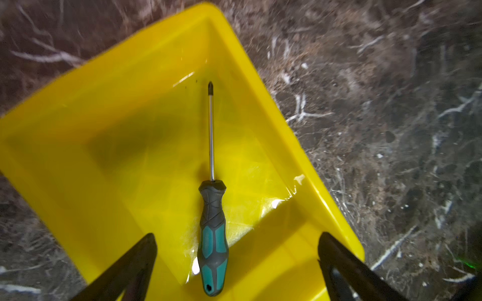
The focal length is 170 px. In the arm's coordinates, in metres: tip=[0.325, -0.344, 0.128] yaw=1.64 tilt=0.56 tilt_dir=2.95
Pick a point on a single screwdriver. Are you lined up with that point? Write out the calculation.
Single screwdriver: pixel (212, 234)
Going straight down, the gripper lands at: (224, 200)
Gap right in the image ≈ -0.014 m
Gap up in the image ≈ -0.023 m
Image right, in the arm's axes = (cos(yaw), sin(yaw)) = (cos(1.64), sin(1.64)) = (-0.069, 0.998)
Image up, in the arm's axes = (-sin(yaw), cos(yaw)) = (-0.998, -0.069)
Move = gap right × image right + gap up × image up = -0.014 × (-0.069, 0.998) + (-0.023) × (-0.998, -0.069) = (0.024, -0.012) m
New position = tip + move = (0.325, -0.344) + (0.024, -0.012) = (0.349, -0.356) m
Distance to move = √(0.024² + (-0.012)²) = 0.027 m
Lined up (within 0.02 m)? 0.027 ≥ 0.02, so no
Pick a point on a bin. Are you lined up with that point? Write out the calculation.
Bin: pixel (78, 109)
Going straight down, the gripper lands at: (224, 200)
Gap right in the image ≈ -0.113 m
Gap up in the image ≈ 0.078 m
Image right, in the arm's axes = (cos(yaw), sin(yaw)) = (cos(1.64), sin(1.64)) = (-0.069, 0.998)
Image up, in the arm's axes = (-sin(yaw), cos(yaw)) = (-0.998, -0.069)
Move = gap right × image right + gap up × image up = -0.113 × (-0.069, 0.998) + 0.078 × (-0.998, -0.069) = (-0.070, -0.118) m
New position = tip + move = (0.325, -0.344) + (-0.070, -0.118) = (0.255, -0.462) m
Distance to move = √((-0.070)² + (-0.118)²) = 0.137 m
Lined up (within 0.02 m)? 0.137 ≥ 0.02, so no
